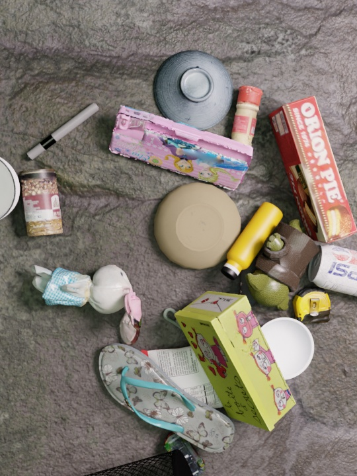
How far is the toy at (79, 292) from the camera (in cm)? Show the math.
Opposite edges: (33, 266), (141, 320)
Real size ≈ 20.0 cm
Size in the image = √((141 - 33)² + (320 - 266)²) = 121 px
Focal length ≈ 610 px
Distance from the camera = focal length × real size / size in the image = 610 × 20.0 / 121 = 100.8 cm
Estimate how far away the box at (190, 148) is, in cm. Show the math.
Opposite edges: (114, 126), (247, 169)
Real size ≈ 23.2 cm
Size in the image = √((247 - 114)² + (169 - 126)²) = 140 px
Distance from the camera = focal length × real size / size in the image = 610 × 23.2 / 140 = 101.1 cm
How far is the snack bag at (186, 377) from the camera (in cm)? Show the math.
Opposite edges: (161, 349), (221, 407)
Real size ≈ 14.5 cm
Size in the image = √((221 - 161)² + (407 - 349)²) = 83 px
Distance from the camera = focal length × real size / size in the image = 610 × 14.5 / 83 = 106.6 cm
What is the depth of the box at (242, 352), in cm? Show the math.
Opposite edges: (201, 294), (274, 427)
Real size ≈ 25.0 cm
Size in the image = √((274 - 201)² + (427 - 294)²) = 152 px
Distance from the camera = focal length × real size / size in the image = 610 × 25.0 / 152 = 100.3 cm
